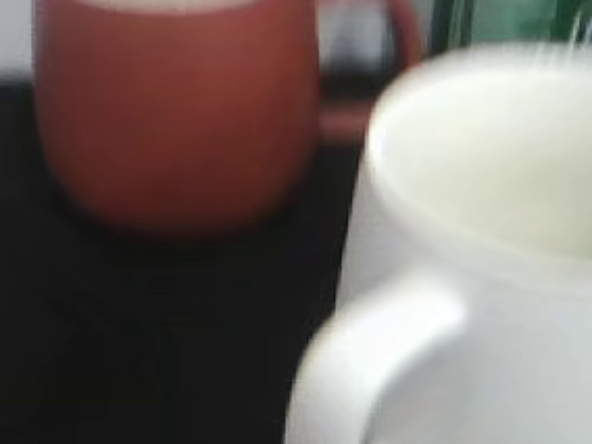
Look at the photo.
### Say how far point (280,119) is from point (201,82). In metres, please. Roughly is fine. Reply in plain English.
The vector from point (280,119) to point (201,82) has a length of 0.03 meters.

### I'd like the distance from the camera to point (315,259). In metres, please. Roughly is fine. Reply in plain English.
The distance from the camera to point (315,259) is 0.30 meters.

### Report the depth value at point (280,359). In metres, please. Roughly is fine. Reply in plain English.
Point (280,359) is at a depth of 0.27 meters.

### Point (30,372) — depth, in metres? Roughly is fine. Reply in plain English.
In this image, the depth of point (30,372) is roughly 0.26 meters.

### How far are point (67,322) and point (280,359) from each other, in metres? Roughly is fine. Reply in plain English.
The distance separating point (67,322) and point (280,359) is roughly 0.06 meters.

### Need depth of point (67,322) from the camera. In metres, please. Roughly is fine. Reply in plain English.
Seen from the camera, point (67,322) lies at a depth of 0.28 meters.

